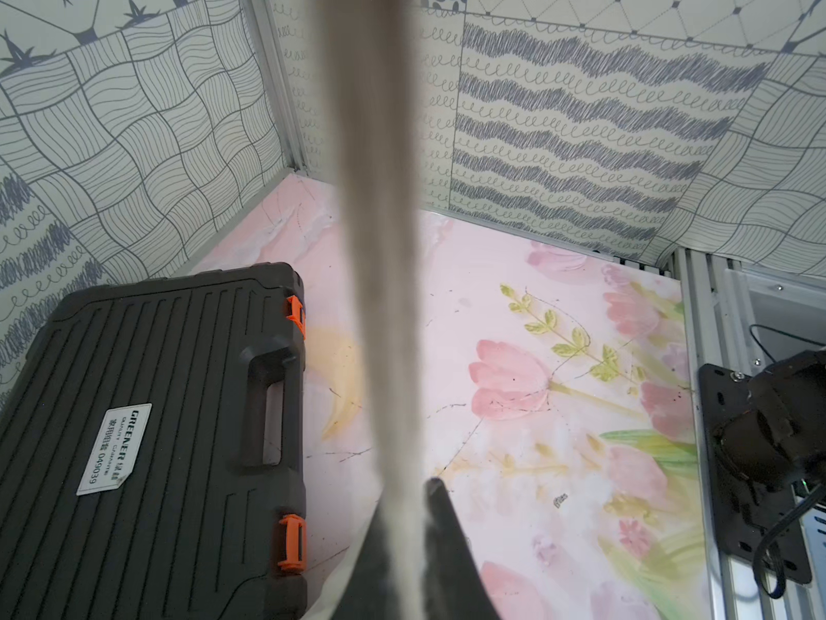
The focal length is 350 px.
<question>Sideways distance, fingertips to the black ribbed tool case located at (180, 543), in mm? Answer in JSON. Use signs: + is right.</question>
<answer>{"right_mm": -179}</answer>
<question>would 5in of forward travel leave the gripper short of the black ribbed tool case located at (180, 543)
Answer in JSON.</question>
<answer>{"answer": false}</answer>
